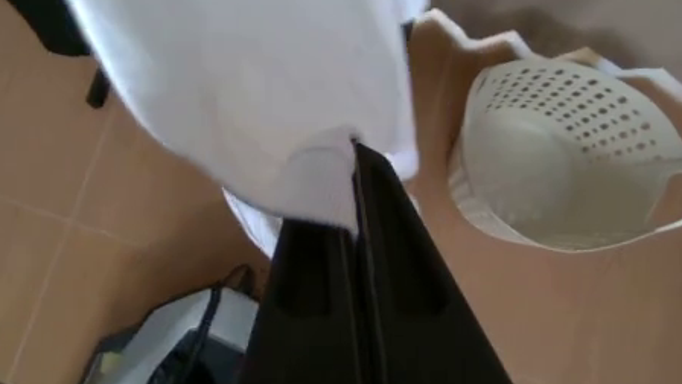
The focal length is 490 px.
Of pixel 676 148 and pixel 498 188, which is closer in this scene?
pixel 676 148

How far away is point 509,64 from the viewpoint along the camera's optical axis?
0.999m

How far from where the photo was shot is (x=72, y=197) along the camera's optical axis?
128.7 cm

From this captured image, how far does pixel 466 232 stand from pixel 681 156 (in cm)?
48.5

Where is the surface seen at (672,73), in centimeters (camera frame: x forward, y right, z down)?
(128.4, 82.2, -29.5)

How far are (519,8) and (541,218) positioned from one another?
20.21 inches

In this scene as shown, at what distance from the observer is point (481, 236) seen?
130.3cm

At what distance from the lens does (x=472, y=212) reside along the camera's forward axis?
3.745ft

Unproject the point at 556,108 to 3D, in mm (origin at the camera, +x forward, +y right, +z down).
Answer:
(1217, 511, -199)

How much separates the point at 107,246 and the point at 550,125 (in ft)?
3.856

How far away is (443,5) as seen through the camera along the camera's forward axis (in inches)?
51.15

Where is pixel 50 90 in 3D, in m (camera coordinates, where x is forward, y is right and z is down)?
(1.334, -0.814, -0.285)

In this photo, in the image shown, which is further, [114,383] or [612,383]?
[612,383]

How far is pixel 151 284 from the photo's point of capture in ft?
4.123

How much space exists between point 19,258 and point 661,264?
5.427 ft

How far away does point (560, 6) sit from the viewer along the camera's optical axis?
114.7 cm

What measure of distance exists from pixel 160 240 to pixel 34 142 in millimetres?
456

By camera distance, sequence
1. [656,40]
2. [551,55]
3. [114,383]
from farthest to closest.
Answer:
1. [551,55]
2. [656,40]
3. [114,383]

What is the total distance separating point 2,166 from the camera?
1294 millimetres

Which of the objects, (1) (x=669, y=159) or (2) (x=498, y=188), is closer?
(1) (x=669, y=159)

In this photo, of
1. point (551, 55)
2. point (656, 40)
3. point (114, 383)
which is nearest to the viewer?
point (114, 383)

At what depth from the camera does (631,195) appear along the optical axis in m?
1.079

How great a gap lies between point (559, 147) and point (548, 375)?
566 millimetres
